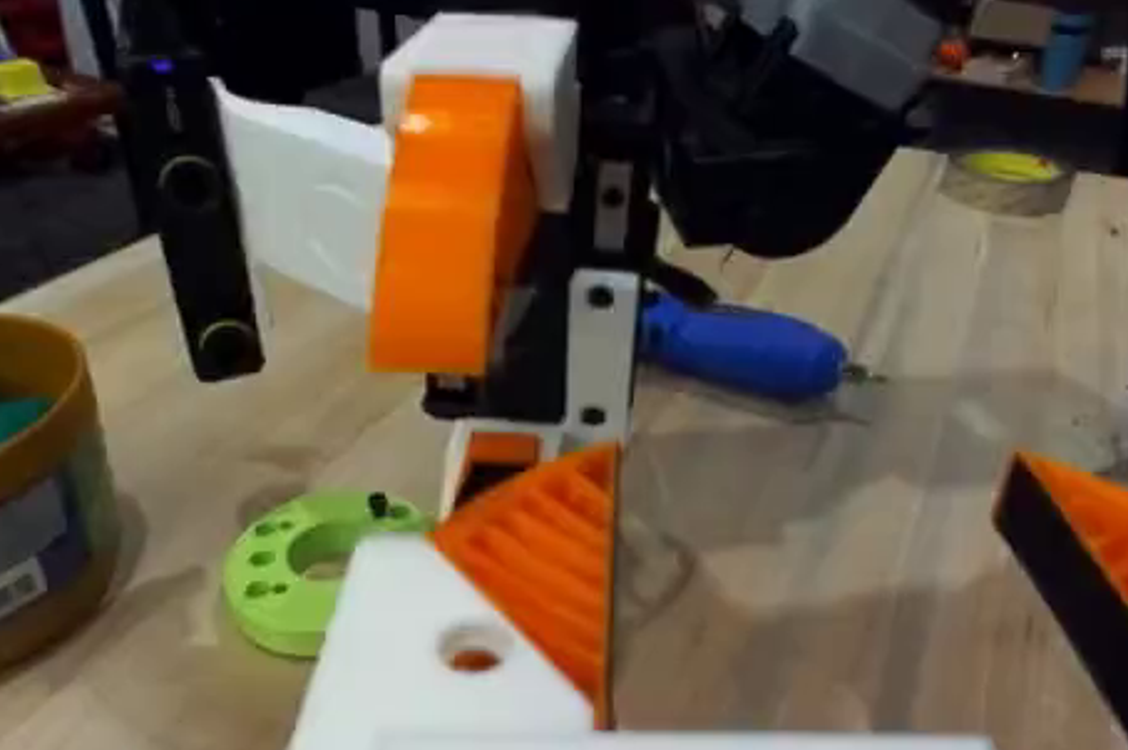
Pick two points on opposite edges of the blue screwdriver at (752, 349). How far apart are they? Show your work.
Actual size ≈ 4.7 cm
Edge pixels: (743, 390), (761, 310)
Size in the image = √((761 - 743)² + (390 - 310)²) = 82 px
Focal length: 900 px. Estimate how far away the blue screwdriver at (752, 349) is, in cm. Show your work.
Depth = focal length × actual size / size in the image = 900 × 4.7 / 82 = 51.6 cm
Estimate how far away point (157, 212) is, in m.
0.315
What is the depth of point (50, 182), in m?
3.289
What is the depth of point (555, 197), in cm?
20.2
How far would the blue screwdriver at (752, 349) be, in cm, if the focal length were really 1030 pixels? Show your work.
Depth = focal length × actual size / size in the image = 1030 × 4.7 / 82 = 59.0 cm
